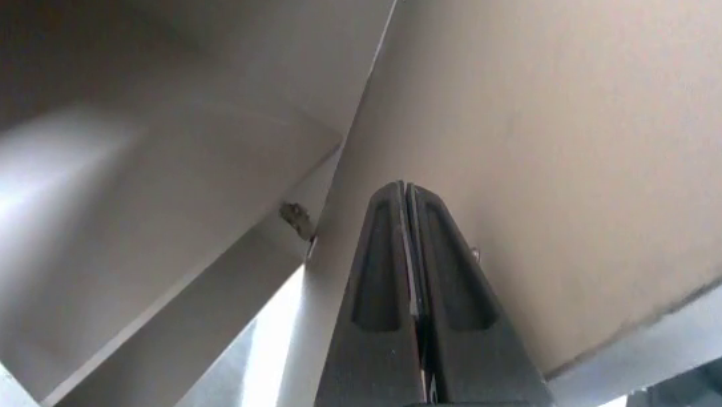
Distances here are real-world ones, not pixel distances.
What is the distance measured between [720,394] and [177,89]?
2.063 ft

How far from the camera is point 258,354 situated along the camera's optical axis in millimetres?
702

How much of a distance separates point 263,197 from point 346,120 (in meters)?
0.148

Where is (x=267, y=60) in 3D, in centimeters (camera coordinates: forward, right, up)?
(53.0, -11.1, 17.1)

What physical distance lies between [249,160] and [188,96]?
4.24 inches

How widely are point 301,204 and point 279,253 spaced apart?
0.133 metres

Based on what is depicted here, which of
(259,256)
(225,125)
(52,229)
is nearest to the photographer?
(52,229)

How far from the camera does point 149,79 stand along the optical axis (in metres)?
0.491

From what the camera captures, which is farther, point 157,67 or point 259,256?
point 259,256

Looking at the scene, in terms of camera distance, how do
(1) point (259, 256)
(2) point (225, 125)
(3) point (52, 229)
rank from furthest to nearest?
1. (1) point (259, 256)
2. (2) point (225, 125)
3. (3) point (52, 229)

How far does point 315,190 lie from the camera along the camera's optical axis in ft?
1.986

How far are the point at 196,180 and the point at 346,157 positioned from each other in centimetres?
17.2

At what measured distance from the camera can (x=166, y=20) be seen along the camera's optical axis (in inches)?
21.93

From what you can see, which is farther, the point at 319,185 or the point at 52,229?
the point at 319,185

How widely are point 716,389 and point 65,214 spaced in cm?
59.6

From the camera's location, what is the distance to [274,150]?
495 mm

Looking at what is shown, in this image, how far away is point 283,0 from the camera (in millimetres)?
475

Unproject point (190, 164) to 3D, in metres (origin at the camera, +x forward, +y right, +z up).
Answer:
(0.441, -0.170, 0.039)

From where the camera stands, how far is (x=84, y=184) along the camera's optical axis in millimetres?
385

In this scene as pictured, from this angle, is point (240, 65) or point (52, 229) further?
point (240, 65)

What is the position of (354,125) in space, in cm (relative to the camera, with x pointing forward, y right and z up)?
(51.1, -0.7, 9.0)

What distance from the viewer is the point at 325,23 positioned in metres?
0.468

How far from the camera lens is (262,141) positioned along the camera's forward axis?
1.629 ft
